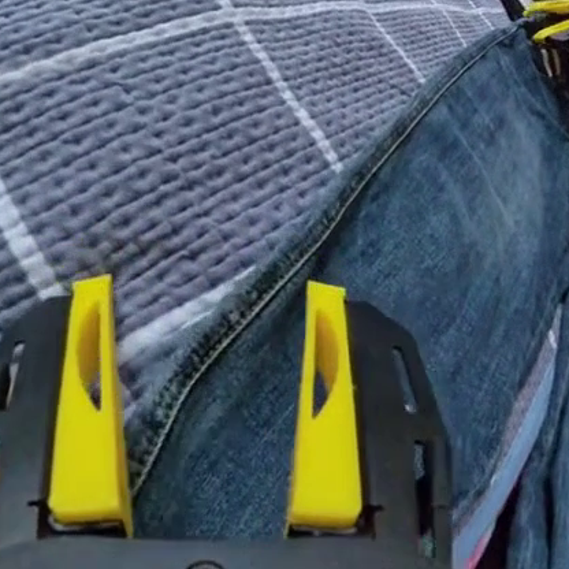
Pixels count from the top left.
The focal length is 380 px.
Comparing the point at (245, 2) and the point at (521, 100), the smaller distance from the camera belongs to the point at (245, 2).
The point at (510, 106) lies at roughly 0.54 meters from the camera.
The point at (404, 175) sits 0.33 meters from the camera.
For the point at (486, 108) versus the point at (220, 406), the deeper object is the point at (486, 108).
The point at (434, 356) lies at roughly 0.30 meters from the camera.
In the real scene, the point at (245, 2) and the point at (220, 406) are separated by 0.32 meters, point to point.
